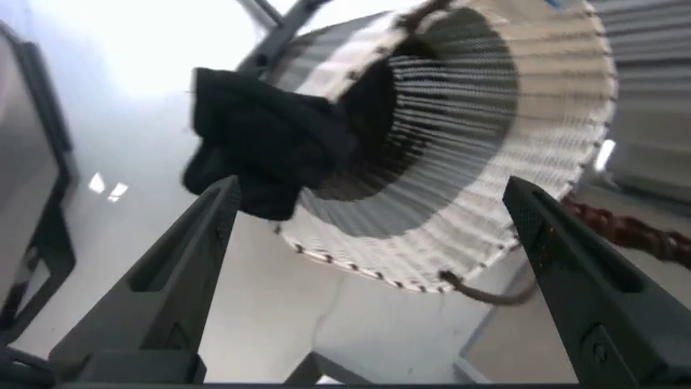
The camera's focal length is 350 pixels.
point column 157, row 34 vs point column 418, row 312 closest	Point column 157, row 34.
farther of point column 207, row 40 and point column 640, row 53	Point column 640, row 53.
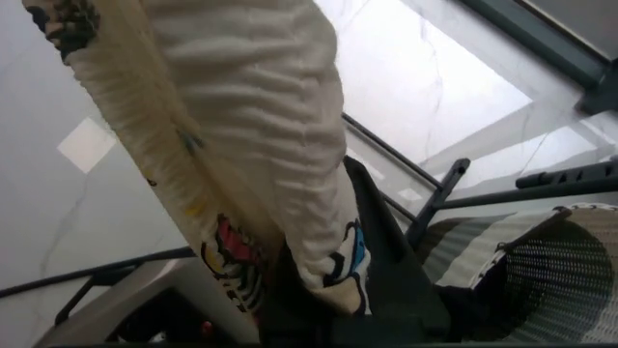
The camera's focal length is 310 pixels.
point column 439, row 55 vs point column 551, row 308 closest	Point column 551, row 308.
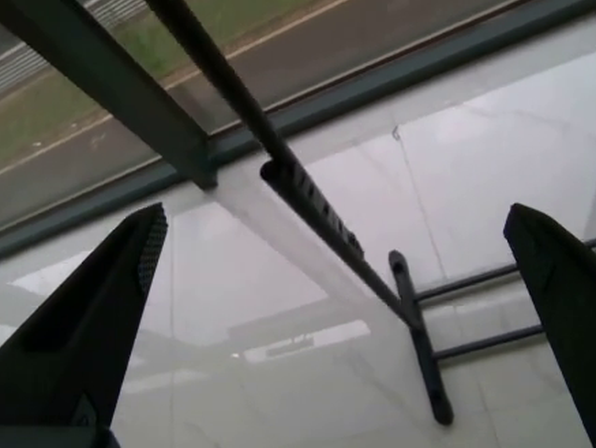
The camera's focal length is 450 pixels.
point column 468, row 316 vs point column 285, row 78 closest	Point column 468, row 316.
